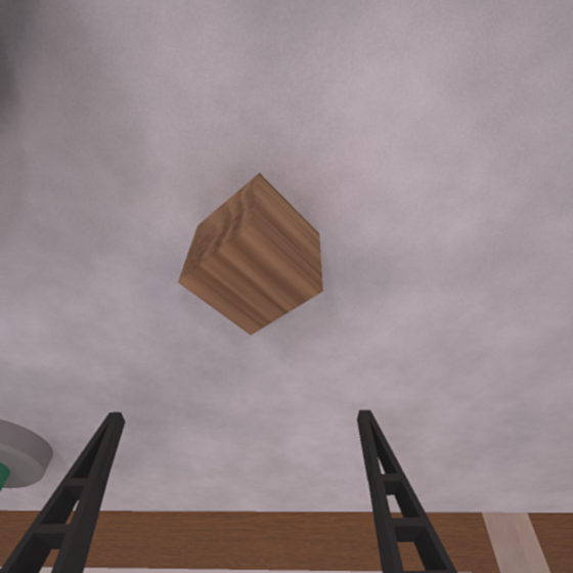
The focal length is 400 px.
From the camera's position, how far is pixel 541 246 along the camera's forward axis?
7.70 inches

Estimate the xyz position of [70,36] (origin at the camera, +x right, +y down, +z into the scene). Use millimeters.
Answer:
(-76, -88, 142)

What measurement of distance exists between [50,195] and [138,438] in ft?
0.730

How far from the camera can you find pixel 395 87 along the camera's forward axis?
15.0 cm

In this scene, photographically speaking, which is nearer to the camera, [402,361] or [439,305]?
[439,305]

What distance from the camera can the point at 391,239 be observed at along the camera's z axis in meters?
0.195

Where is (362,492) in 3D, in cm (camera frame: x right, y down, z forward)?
(7.4, 20.0, 39.2)

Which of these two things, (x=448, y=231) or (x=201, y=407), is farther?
(x=201, y=407)

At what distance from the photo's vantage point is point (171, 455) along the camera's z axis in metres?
0.350

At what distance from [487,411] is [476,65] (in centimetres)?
23.8

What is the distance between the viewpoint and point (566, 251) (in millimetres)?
197

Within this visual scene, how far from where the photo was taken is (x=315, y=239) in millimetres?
186

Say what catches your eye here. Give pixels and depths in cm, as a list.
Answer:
- cube [254,258]: 15.3 cm

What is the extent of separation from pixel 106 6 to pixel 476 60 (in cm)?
12.9

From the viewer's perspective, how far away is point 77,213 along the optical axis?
0.623ft

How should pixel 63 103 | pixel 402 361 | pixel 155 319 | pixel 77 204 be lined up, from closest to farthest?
pixel 63 103 → pixel 77 204 → pixel 155 319 → pixel 402 361

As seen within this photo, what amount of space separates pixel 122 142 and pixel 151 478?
32.8 centimetres

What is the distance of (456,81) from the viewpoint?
0.486ft
